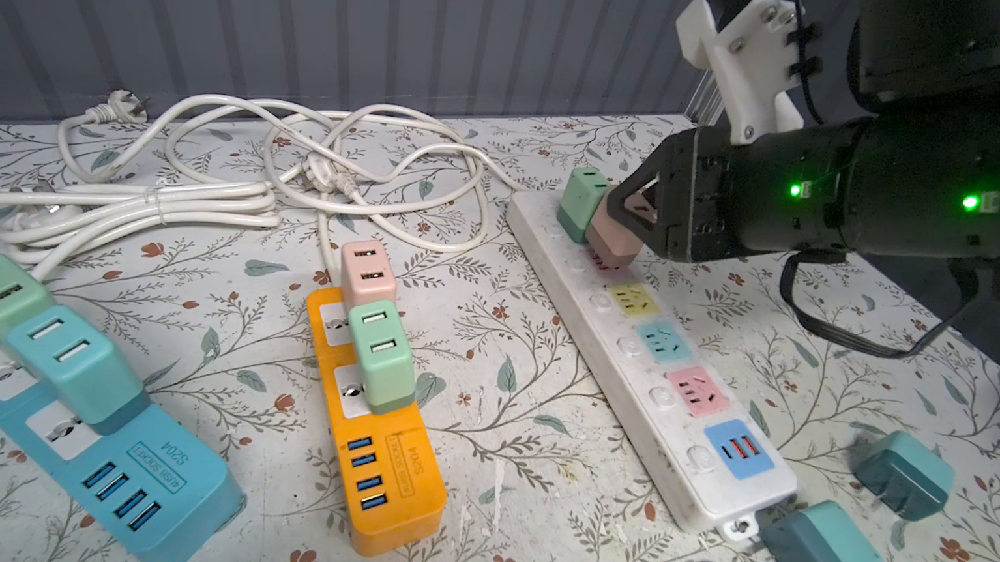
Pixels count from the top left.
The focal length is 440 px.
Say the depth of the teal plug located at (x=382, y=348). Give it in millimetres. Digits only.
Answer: 220
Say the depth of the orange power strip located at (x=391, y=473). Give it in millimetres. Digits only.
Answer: 229
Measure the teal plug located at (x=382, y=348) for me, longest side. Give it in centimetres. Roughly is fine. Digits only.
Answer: 6
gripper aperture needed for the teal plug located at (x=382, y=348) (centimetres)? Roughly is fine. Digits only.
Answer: 3
